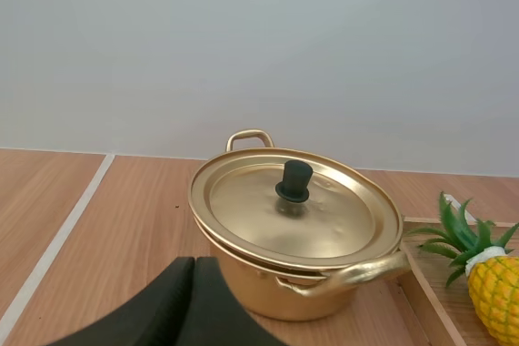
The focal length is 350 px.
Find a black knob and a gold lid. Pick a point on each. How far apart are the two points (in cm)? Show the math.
Black knob: at (297, 171), depth ~ 27.2 cm
Gold lid: at (348, 223), depth ~ 26.8 cm
Difference across the image ~ 5.5 cm
Depth difference = 27.2 - 26.8 = 0.4 cm
Straight-line distance = sqrt(difference across the image**2 + depth difference**2) = sqrt(5.5**2 + 0.4**2) = 5.5 cm
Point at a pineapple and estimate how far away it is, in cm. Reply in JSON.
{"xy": [479, 258], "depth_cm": 27.5}
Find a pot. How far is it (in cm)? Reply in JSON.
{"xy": [299, 229], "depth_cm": 25.3}
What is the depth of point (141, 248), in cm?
33.6
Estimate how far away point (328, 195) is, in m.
0.30
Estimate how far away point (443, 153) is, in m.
0.49
